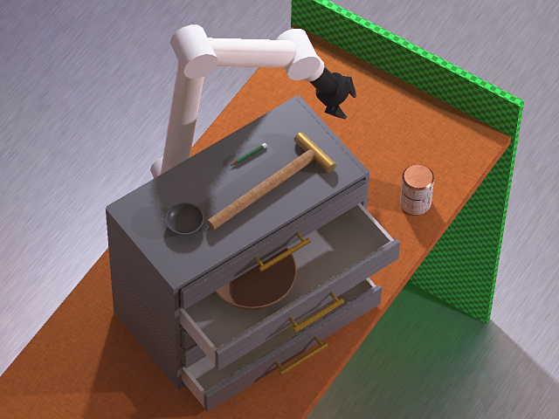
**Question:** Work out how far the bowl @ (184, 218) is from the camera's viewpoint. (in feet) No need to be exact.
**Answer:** 17 feet

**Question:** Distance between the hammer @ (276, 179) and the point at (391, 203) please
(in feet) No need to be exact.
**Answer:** 2 feet

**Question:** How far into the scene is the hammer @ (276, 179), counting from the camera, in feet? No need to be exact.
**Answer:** 17 feet

